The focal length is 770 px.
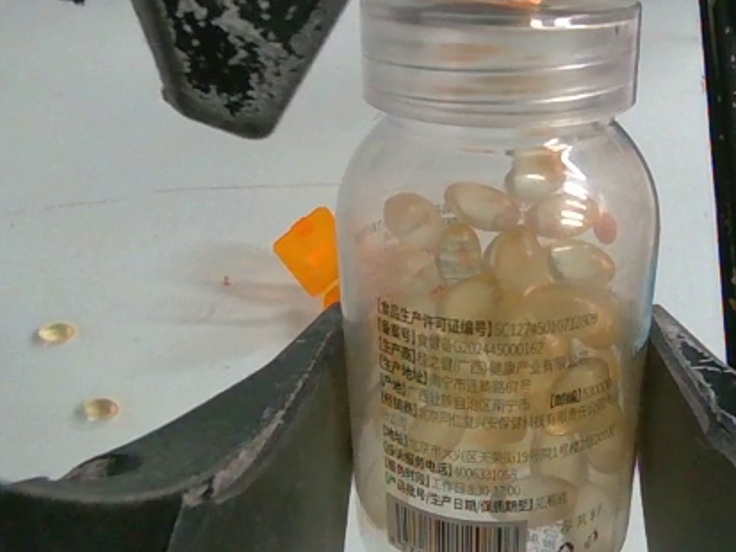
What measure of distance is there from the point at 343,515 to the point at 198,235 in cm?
29.3

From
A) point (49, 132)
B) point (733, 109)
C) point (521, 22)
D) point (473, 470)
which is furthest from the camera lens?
point (49, 132)

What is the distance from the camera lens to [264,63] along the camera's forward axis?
8.6cm

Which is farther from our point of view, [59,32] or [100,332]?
[59,32]

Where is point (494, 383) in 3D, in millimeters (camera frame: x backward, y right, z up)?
(-104, 17, -15)

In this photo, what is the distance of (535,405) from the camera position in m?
0.10

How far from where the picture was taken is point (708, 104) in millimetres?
383

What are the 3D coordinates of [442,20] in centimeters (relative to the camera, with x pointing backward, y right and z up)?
(-9.1, 0.9, 3.1)

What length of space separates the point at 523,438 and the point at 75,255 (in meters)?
0.34

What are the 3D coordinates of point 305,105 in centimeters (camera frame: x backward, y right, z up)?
(-41.4, -3.1, 9.0)

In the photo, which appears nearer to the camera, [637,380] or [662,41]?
[637,380]

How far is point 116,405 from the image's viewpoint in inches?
14.82

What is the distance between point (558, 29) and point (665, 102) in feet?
1.07

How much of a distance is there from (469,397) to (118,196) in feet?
1.12

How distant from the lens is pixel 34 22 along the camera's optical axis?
0.46 metres

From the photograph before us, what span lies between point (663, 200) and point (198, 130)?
24.3 cm

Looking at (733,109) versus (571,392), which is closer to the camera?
(571,392)

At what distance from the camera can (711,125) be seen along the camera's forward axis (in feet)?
1.24

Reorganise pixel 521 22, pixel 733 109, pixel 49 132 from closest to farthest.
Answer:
pixel 521 22
pixel 733 109
pixel 49 132

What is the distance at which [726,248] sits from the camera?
1.155ft

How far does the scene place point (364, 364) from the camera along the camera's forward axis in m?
0.12

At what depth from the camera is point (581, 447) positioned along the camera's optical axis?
0.360 ft
